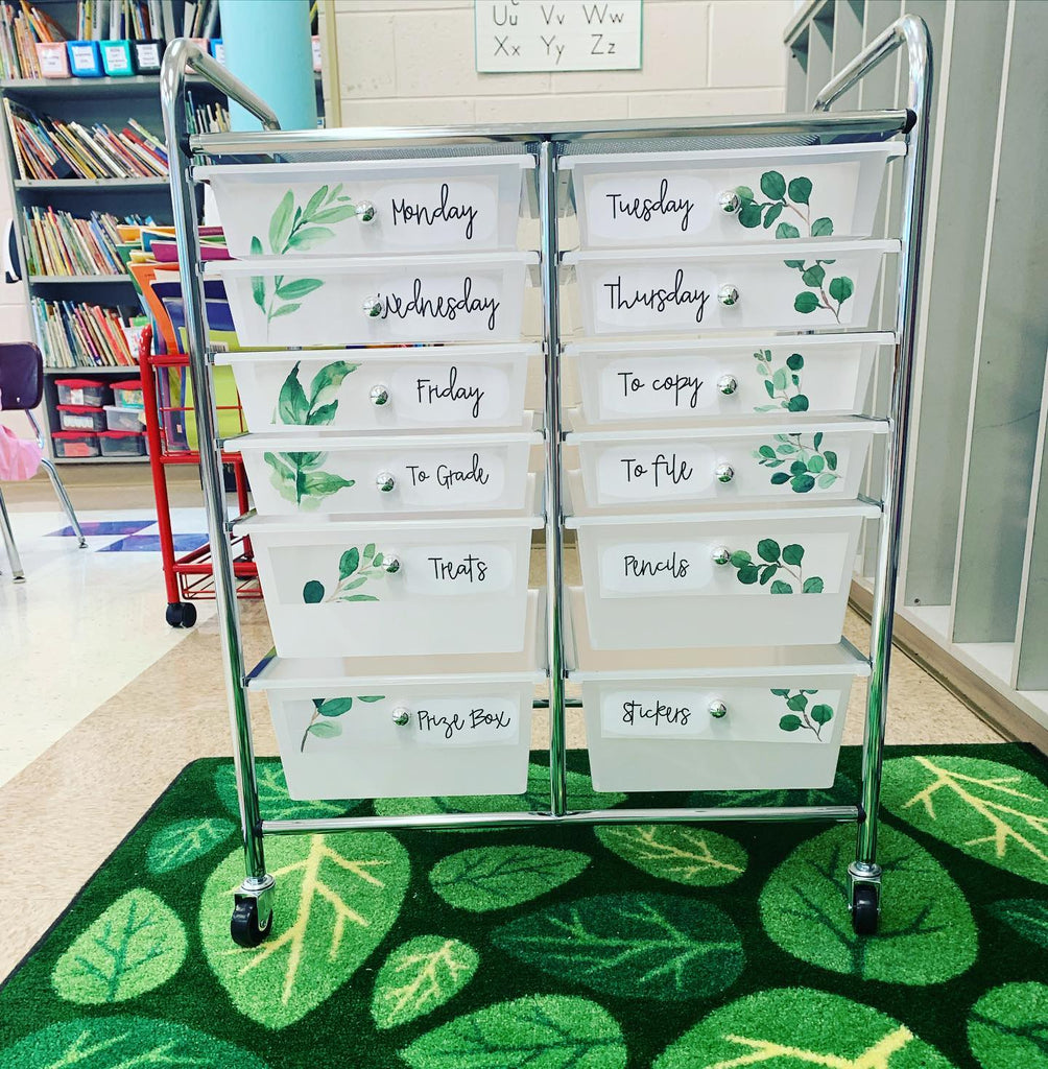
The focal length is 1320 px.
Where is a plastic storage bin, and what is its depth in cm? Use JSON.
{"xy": [728, 195], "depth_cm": 112.9}
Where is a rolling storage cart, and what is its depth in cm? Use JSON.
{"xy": [623, 472], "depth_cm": 118.7}
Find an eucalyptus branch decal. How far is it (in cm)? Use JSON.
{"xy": [296, 239], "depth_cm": 114.9}
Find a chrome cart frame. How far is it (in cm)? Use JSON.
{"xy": [546, 150], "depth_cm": 111.9}
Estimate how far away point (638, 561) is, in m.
1.207
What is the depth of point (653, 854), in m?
1.354
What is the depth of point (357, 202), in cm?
113.6
